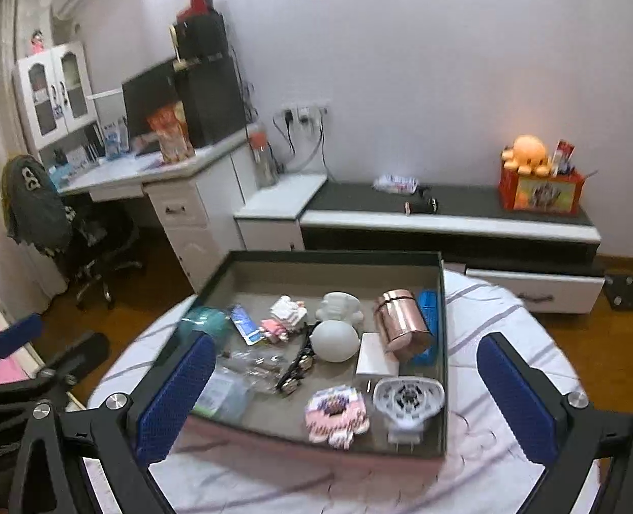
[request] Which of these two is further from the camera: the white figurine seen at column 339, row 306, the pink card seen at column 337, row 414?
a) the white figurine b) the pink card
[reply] a
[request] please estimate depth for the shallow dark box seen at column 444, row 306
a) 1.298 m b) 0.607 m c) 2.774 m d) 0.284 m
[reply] d
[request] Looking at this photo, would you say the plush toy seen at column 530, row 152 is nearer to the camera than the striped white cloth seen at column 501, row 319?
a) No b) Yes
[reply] a
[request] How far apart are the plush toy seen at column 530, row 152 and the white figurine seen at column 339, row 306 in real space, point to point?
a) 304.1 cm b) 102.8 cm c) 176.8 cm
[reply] b
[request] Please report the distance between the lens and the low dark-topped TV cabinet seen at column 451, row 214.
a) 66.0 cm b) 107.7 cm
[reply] b
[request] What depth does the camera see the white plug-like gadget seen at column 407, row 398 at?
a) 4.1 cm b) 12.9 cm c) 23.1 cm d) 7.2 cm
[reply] c
